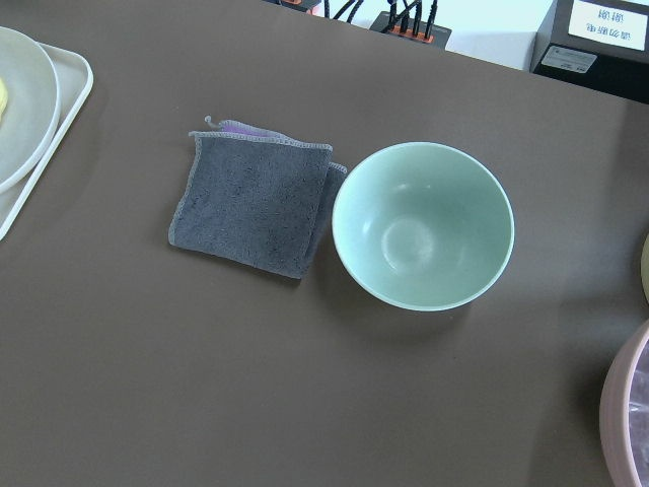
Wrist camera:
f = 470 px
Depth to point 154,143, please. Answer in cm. 44.4 cm
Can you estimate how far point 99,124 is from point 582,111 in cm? 45.9 cm
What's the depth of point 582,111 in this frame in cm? 43.7 cm
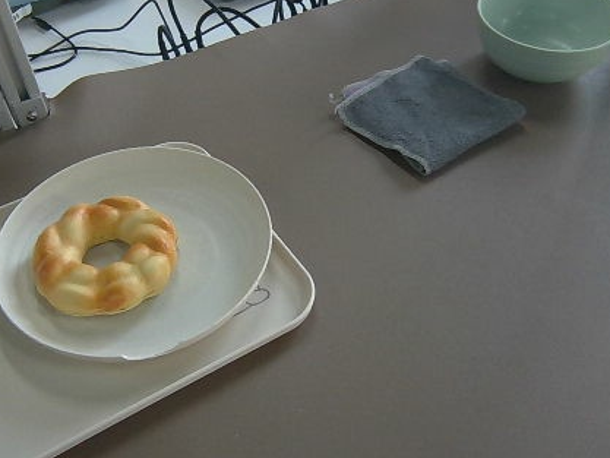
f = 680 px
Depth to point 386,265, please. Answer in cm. 50.8 cm
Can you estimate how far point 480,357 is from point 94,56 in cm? 65.2 cm
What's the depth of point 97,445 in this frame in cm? 41.5 cm
